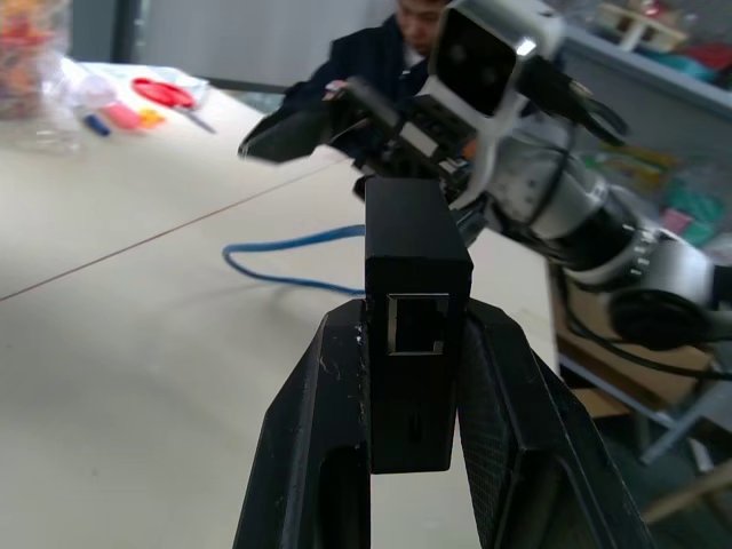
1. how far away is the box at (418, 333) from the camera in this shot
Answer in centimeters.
I'd say 8.8 centimeters.
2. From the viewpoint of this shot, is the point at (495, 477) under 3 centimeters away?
no
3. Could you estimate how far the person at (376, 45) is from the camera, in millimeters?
953 millimeters, roughly.
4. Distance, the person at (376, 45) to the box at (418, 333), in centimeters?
Around 100.3 centimeters, point to point.
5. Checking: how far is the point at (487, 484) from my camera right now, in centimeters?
I'd estimate 6.9 centimeters.
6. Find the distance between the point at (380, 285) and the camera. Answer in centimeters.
The point at (380, 285) sits about 8.4 centimeters away.
